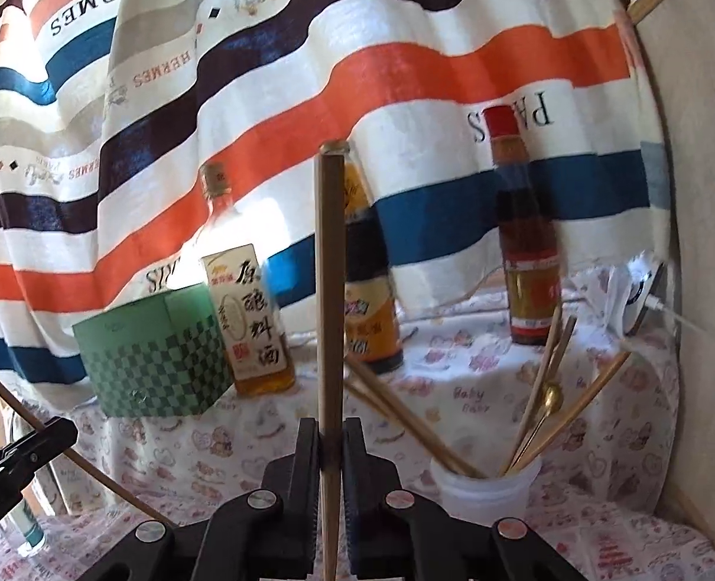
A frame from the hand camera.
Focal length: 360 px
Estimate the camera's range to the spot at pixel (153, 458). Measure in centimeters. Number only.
37.8
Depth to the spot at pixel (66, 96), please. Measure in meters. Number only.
0.372
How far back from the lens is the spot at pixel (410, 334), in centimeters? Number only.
43.2
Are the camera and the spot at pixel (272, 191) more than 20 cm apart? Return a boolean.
True
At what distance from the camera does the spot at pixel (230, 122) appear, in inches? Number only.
14.2
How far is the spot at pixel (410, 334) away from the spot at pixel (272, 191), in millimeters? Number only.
230
